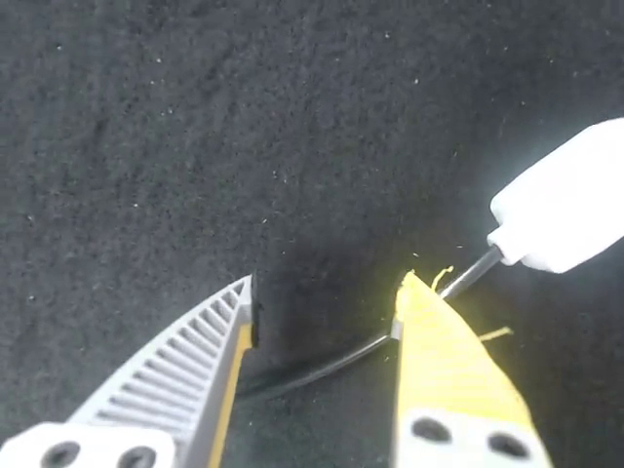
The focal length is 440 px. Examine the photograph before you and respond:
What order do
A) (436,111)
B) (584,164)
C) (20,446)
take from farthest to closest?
(436,111), (584,164), (20,446)

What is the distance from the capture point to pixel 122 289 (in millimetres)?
144

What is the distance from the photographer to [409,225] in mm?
150

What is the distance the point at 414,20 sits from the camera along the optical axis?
15.3 cm

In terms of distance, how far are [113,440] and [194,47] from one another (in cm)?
12.2

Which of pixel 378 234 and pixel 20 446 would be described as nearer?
pixel 20 446

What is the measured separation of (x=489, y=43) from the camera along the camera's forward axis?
0.154 m

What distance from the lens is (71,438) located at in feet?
0.230

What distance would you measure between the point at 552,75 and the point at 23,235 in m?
0.185

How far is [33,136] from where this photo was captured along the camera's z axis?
0.474ft

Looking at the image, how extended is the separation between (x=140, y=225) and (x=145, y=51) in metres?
0.058

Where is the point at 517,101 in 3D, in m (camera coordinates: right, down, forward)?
(0.074, -0.043, 0.153)

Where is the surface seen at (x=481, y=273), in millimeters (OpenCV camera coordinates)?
(59, 15, 145)

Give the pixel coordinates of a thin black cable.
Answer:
(321, 370)

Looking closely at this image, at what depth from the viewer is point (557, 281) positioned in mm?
151

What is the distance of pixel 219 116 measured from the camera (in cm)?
14.7

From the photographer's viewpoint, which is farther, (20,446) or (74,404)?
(74,404)
